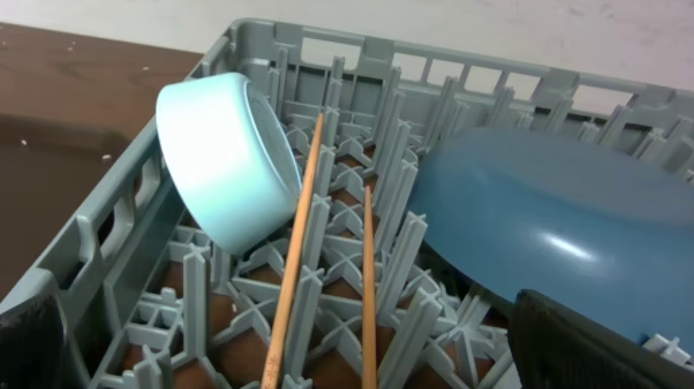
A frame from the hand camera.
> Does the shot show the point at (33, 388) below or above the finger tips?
below
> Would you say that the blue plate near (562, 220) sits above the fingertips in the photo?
yes
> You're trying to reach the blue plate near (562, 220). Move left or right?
right
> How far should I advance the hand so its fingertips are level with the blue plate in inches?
approx. 4.7 inches
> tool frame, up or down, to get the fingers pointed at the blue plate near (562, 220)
down
